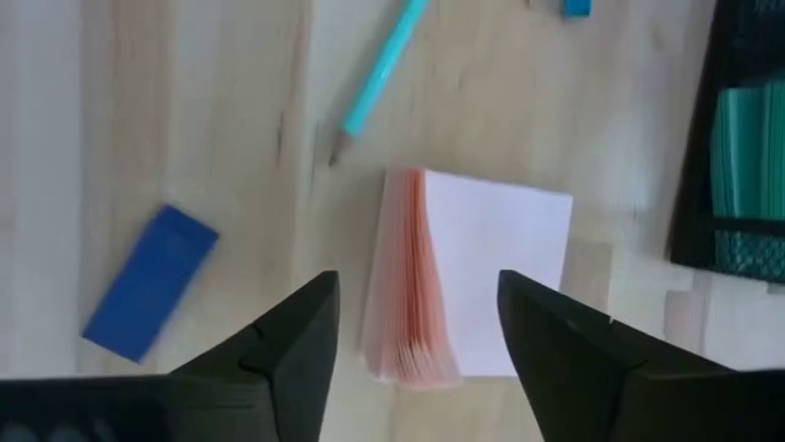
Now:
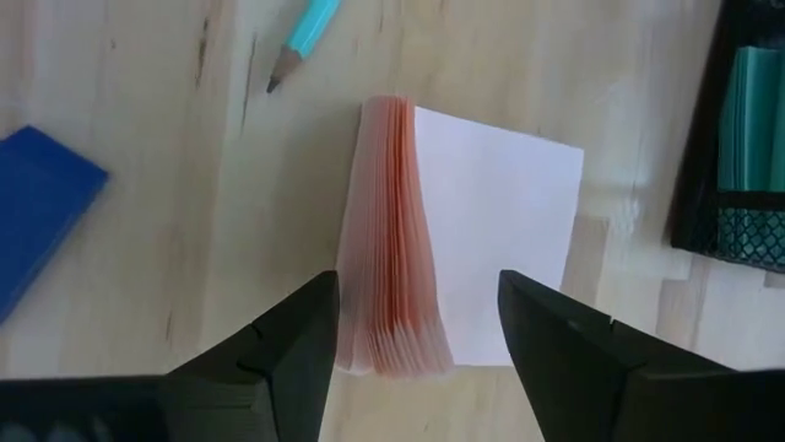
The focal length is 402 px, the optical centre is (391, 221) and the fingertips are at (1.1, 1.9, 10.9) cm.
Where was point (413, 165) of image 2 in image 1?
[425, 220]
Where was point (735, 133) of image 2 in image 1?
[724, 166]
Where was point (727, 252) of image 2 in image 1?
[725, 268]
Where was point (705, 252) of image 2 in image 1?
[705, 266]
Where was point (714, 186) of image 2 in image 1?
[709, 213]
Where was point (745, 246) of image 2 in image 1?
[739, 262]
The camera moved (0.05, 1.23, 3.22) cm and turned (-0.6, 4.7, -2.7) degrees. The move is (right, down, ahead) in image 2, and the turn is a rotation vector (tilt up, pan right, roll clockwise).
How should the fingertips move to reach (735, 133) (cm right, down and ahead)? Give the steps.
Same point in image 1: (724, 166)
Lens distortion: small
Corrected for the turn = (724, 166) rotated by (0.6, -4.7, 2.7) degrees = (674, 179)
Disparity in x = 674 − 735 = -61 px
Pixels from centre = 674 − 391 = 283 px
Depth = (focal length × move right − pixels from centre × move ahead) / disparity = (402 × 0.05 − 283 × 3.22) / (-61) = (20.1 − 911.26) / (-61) = -891.16 / (-61) = 14.6 cm
Right of the camera ≈ 12.7 cm
Down from the camera ≈ -3.2 cm
From the fingertips = (right, down, depth) − fingertips = (12.7, -3.2, 14.6) − (1.1, 1.9, 10.9) = (11.6, -5.1, 3.7) cm
If I closed now, would that point be between the fingertips? no
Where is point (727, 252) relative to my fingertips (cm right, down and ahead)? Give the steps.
Same point in image 1: (725, 268)
Lens distortion: small
Corrected for the turn = (725, 268) rotated by (0.6, -4.7, 2.7) degrees = (670, 275)
Disparity in x = 670 − 727 = -57 px
Pixels from centre = 670 − 391 = 279 px
Depth = (focal length × move right − pixels from centre × move ahead) / disparity = (402 × 0.05 − 279 × 3.22) / (-57) = (20.1 − 898.38) / (-57) = -878.28 / (-57) = 15.4 cm
Right of the camera ≈ 13.1 cm
Down from the camera ≈ 1.2 cm
From the fingertips = (right, down, depth) − fingertips = (13.1, 1.2, 15.4) − (1.1, 1.9, 10.9) = (12.0, -0.7, 4.5) cm
If I closed now, would that point be between the fingertips? no
